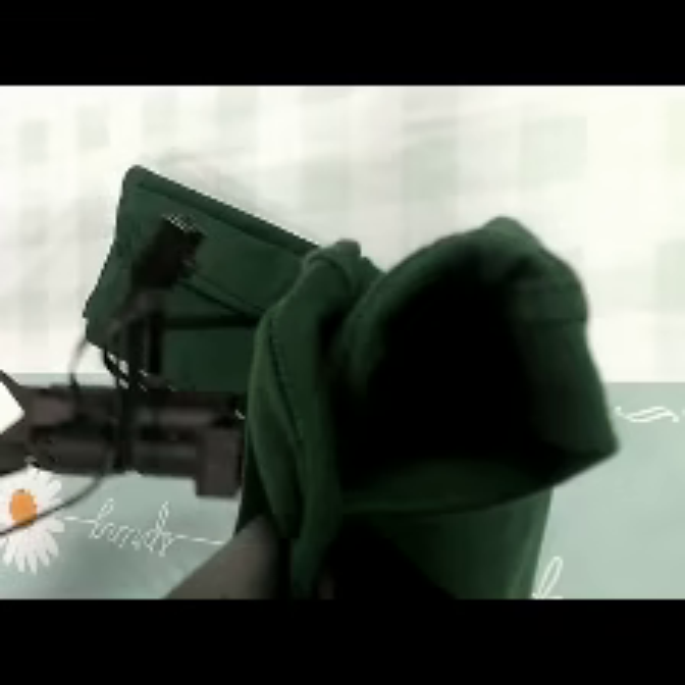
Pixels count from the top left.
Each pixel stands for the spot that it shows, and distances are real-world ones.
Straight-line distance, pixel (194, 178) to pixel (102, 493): 286 mm.
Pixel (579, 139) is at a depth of 425 mm.
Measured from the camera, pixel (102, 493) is 626 mm away.
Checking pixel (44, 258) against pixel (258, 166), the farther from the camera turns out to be pixel (44, 258).
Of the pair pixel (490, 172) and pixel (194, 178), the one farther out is pixel (194, 178).
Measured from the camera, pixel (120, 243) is 611 mm away.
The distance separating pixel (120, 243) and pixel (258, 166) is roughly 148 mm.
